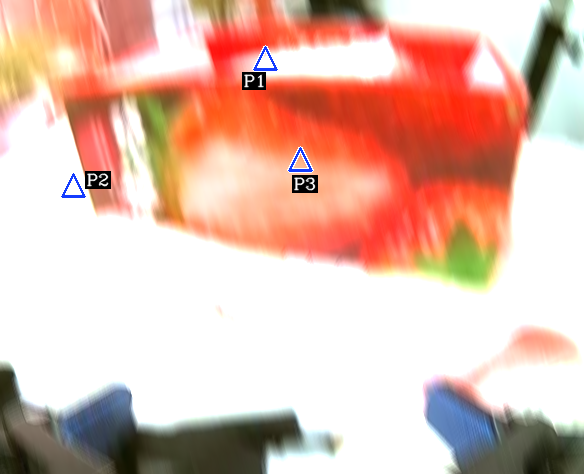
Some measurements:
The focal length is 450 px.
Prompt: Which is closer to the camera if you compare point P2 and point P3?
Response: point P3

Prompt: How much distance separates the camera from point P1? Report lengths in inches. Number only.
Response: 18.0

